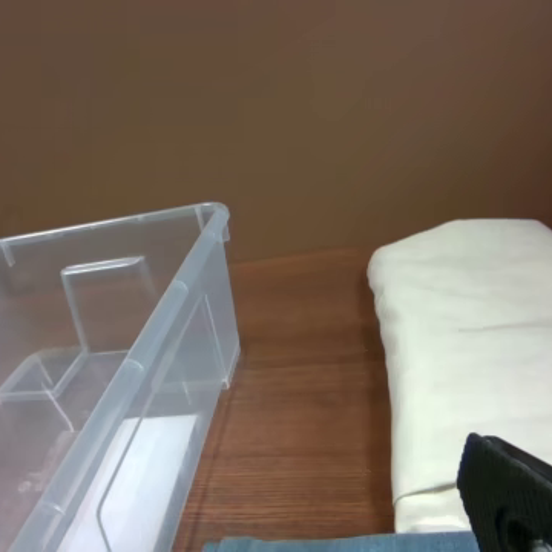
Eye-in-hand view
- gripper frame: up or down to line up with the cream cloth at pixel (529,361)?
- Down
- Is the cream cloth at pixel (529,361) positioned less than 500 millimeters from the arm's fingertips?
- Yep
